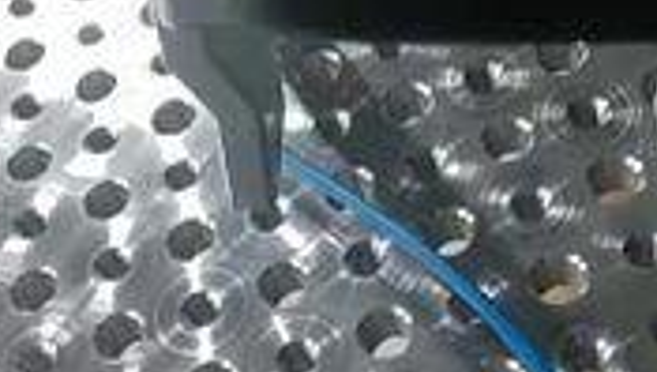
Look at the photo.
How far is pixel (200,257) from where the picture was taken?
0.196 m

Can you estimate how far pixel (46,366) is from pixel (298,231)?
0.047 m

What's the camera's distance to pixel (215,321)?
0.188 m

